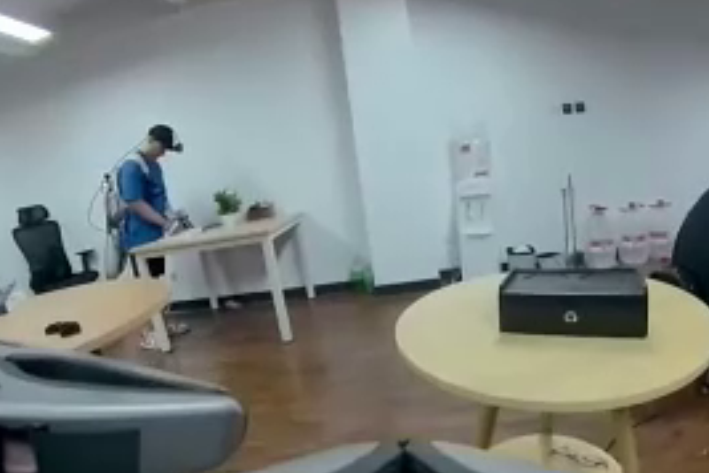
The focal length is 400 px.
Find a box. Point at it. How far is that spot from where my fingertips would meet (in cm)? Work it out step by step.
Where the fingertips would meet: at (374, 435), depth ≈ 10.7 cm
Box: at (574, 304), depth ≈ 59.9 cm
Forward = object depth - fingertip depth = 59.9 - 10.7 = 49.2 cm
Right of the fingertips ≈ 28.5 cm
Down from the fingertips ≈ 3.8 cm
Total distance = √(forward² + right² + down²) = √(49.2² + 28.5² + 3.8²) = 57.0 cm
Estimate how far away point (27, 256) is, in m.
2.879
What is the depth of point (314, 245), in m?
3.335
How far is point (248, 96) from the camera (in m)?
3.076
